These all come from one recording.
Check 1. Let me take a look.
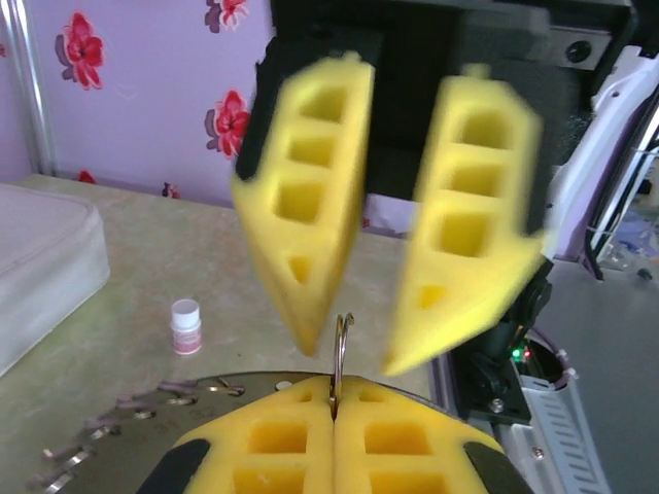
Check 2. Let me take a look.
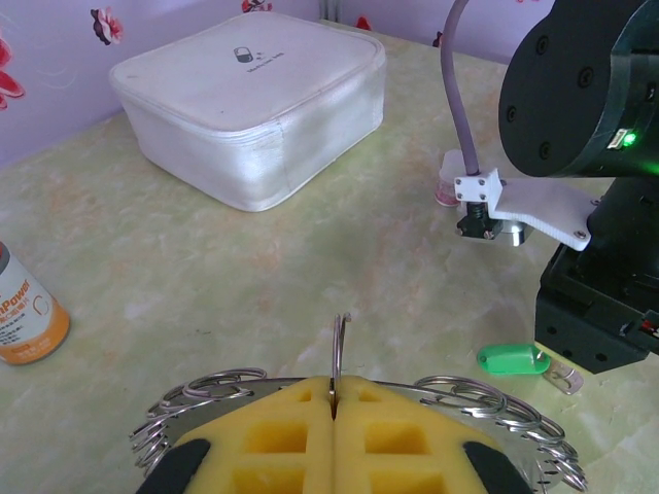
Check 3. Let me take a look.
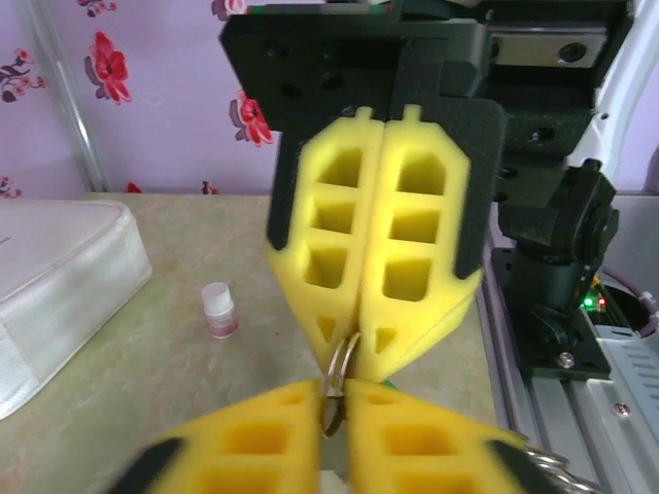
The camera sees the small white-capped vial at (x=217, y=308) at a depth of 0.38 m.
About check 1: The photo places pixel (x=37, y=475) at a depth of 0.28 m.
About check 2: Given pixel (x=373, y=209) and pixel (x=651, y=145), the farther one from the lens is pixel (x=373, y=209).
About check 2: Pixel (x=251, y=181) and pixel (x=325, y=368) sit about 0.19 m from each other.
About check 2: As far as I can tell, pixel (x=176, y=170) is 0.44 m from the camera.
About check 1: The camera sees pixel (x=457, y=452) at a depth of 0.06 m.
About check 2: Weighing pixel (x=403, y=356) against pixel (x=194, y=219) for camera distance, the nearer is pixel (x=403, y=356).
